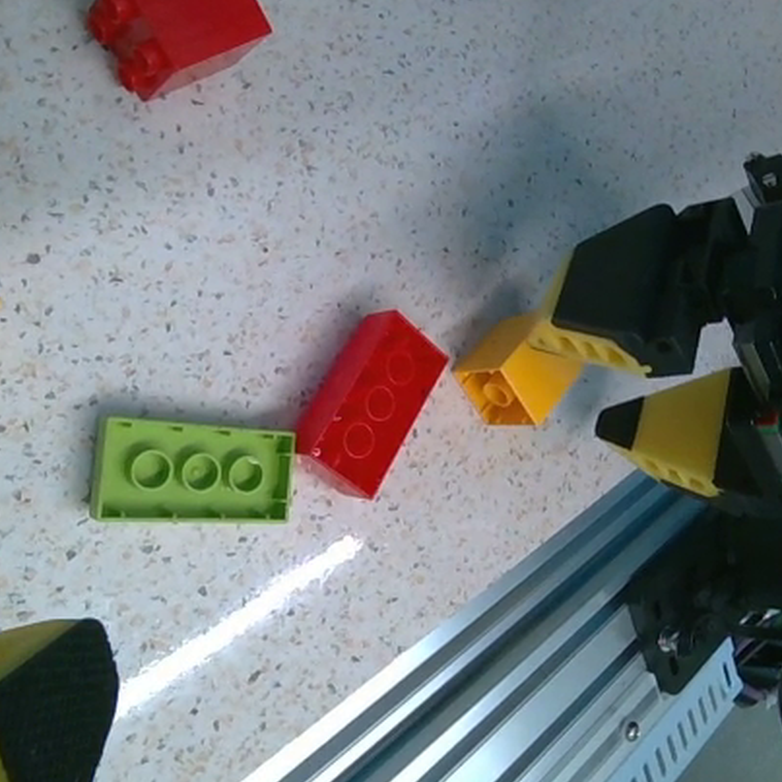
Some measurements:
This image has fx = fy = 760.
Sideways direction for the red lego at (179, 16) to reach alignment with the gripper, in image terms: right.
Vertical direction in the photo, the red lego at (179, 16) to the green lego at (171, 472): down.
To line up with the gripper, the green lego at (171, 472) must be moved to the right in this image.
